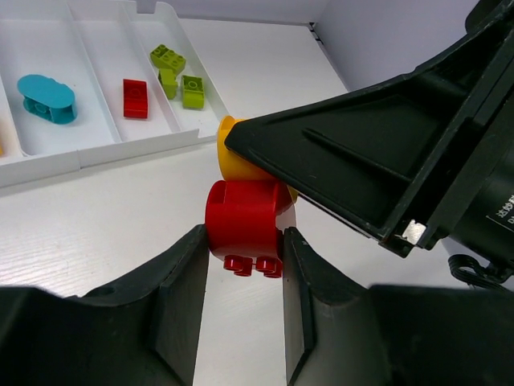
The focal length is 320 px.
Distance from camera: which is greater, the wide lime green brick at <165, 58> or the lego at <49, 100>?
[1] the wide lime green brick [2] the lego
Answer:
1
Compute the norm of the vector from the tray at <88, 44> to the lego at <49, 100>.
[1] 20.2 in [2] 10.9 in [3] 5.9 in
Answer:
3
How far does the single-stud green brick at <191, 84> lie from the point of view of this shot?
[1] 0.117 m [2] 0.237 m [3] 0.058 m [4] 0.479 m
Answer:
4
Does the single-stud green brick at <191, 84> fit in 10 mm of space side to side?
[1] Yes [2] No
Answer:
2
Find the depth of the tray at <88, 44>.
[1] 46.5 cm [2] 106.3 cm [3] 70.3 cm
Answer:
1
